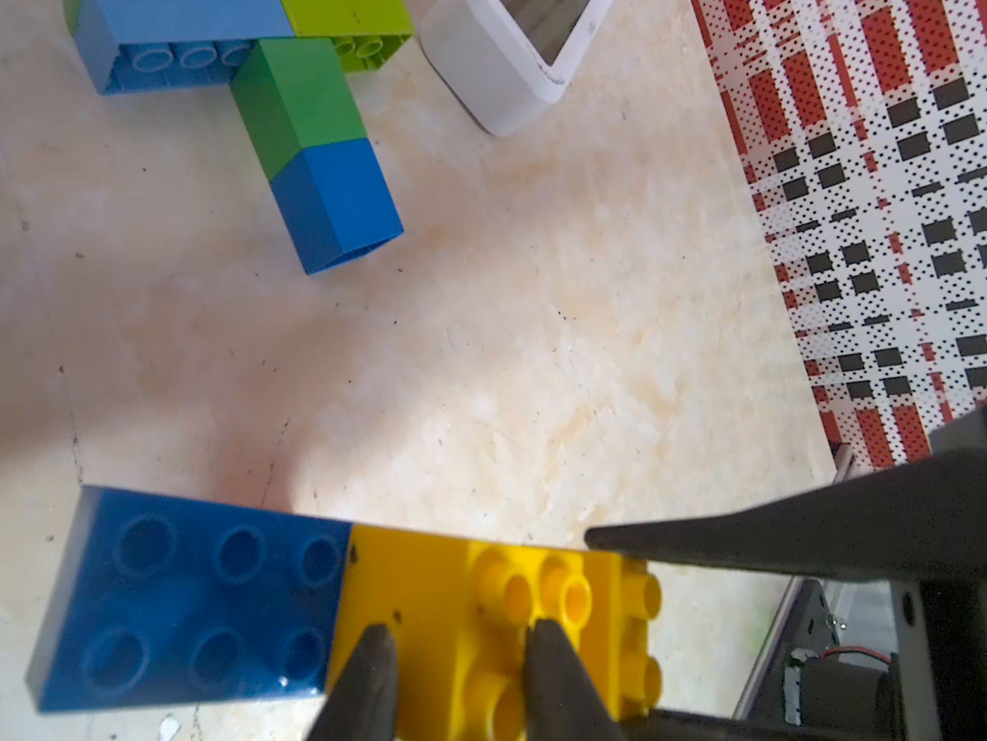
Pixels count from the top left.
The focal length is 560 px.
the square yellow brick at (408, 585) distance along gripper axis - 0.01 metres
